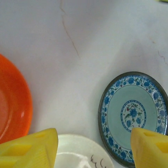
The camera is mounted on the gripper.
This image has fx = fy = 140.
Estimate the left/right move needed to align the gripper with the teal plate at (135, 115). Right: 0.071 meters
Is the orange plate at (0, 101) to the gripper's left or to its right? Left
Still short of the teal plate at (135, 115) after the jaws advance 0.3 meters straight ahead? Answer yes or no. No
How much farther forward along the gripper's pointing direction is the orange plate at (0, 101) than the fingertips? About 0.063 meters
